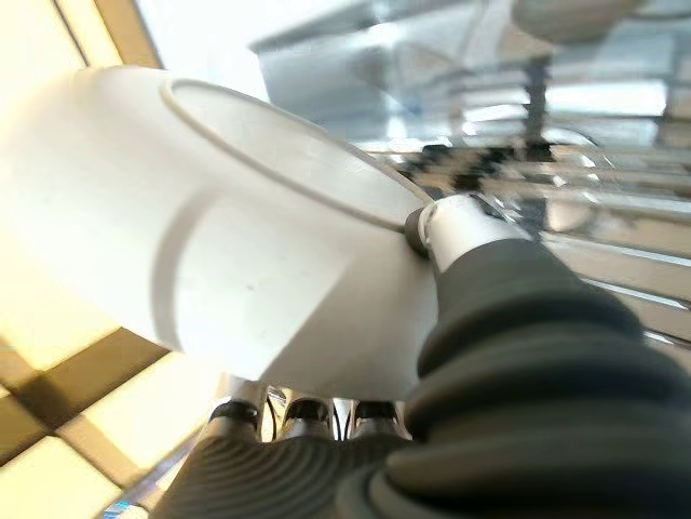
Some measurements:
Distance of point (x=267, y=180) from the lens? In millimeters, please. 94 mm.
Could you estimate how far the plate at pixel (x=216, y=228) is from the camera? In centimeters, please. That's 8.4 cm.
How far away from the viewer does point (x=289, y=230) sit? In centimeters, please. Approximately 8.9 cm.
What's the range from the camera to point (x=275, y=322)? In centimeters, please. Estimated at 8.6 cm.
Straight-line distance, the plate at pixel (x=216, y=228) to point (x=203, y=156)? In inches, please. Close to 0.8 in.
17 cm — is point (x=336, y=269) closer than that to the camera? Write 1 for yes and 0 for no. 1
